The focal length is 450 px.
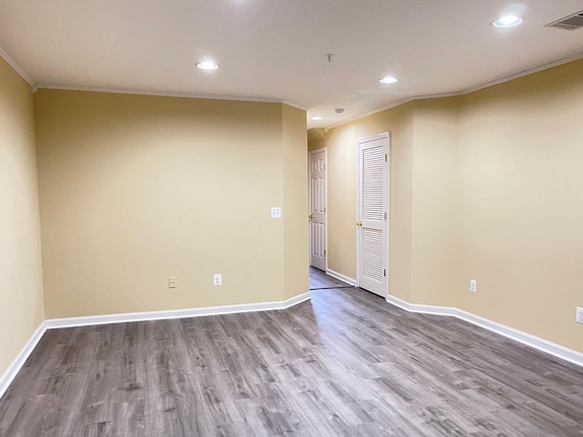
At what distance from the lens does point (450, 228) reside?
4.82 m

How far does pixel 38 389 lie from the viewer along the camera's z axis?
3129 millimetres

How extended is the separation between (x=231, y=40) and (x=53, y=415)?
8.53ft

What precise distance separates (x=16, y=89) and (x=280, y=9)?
2.51m

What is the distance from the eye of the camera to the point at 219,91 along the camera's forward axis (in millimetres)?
4629

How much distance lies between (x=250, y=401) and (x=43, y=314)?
8.63 ft

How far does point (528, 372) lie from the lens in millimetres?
3312

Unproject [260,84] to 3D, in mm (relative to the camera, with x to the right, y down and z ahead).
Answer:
(-293, -1254, 4294)

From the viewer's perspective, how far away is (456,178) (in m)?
4.79

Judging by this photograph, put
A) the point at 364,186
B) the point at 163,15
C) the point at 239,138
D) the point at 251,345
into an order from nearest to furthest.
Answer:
the point at 163,15, the point at 251,345, the point at 239,138, the point at 364,186

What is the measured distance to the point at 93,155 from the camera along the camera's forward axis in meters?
4.57

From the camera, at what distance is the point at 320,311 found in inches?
200

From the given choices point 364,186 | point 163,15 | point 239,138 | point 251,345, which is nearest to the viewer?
point 163,15

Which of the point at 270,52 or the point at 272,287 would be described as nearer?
the point at 270,52

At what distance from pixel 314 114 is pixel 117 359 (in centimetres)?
372

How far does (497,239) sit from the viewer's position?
4.25 metres

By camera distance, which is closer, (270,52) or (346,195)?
(270,52)

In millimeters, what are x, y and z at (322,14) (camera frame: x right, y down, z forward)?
(178, -1147, 2578)

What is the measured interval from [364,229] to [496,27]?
3.54 metres

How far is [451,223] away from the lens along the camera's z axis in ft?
15.8

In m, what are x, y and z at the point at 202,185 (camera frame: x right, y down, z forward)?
(-0.95, -0.36, 4.89)

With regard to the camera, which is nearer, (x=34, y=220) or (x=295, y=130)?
(x=34, y=220)

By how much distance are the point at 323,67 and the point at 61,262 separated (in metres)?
3.13
